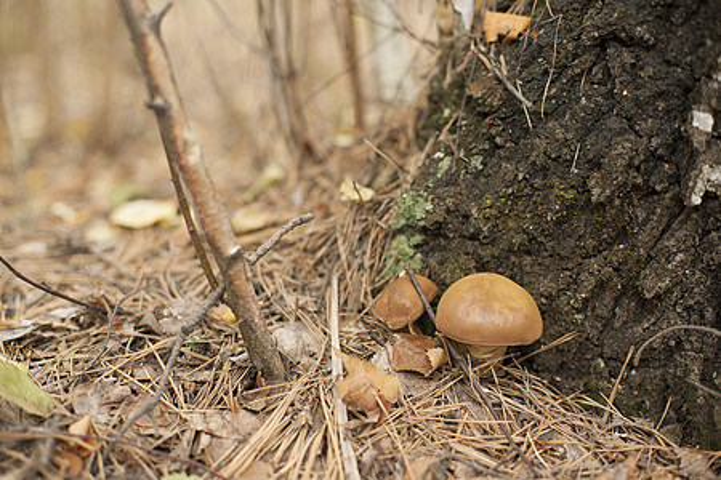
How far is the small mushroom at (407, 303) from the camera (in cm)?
37.2
